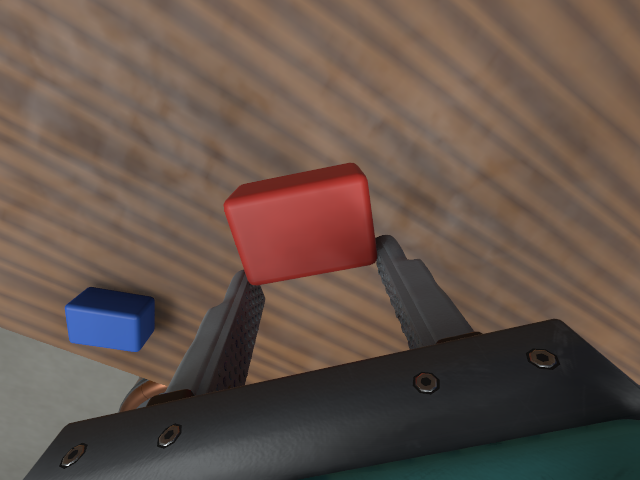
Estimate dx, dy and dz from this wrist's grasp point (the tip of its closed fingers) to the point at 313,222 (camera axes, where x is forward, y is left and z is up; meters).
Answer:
(-0.030, 0.001, 0.022)

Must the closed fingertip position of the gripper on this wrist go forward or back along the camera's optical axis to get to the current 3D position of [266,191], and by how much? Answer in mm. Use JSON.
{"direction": "back", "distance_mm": 33}

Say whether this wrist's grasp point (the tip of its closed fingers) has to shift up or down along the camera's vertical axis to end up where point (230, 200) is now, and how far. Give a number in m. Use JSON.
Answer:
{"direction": "up", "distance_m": 0.031}

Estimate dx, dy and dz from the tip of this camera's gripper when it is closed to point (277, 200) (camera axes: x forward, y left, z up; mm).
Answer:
(-34, 15, 31)

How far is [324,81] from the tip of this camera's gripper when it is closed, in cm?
14.0

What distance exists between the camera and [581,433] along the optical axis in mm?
42

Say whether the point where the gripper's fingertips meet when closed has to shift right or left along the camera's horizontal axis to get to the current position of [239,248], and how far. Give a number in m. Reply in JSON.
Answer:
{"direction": "left", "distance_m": 0.032}

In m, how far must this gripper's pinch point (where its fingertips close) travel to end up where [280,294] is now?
0.139

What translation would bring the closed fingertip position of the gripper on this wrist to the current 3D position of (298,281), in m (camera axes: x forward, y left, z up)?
(0.124, 0.018, -0.023)

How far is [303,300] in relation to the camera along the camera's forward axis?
285mm

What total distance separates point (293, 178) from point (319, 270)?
4.2 centimetres

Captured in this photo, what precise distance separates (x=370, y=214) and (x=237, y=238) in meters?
0.056

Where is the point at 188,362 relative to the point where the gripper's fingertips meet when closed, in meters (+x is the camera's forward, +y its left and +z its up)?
(-0.056, 0.041, -0.024)

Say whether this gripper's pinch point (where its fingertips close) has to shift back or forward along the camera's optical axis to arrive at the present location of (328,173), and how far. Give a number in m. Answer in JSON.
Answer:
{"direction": "back", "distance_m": 0.025}

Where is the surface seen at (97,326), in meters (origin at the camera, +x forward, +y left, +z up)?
(0.252, 0.189, -0.073)

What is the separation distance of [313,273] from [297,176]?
4.4 cm

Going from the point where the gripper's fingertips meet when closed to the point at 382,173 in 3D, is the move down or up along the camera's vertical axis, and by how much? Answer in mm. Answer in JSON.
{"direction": "up", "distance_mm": 68}

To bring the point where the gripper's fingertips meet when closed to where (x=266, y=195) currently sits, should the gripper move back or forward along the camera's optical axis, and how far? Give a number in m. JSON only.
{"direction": "back", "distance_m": 0.034}

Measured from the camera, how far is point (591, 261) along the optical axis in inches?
10.83

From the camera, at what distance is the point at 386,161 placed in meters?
0.234
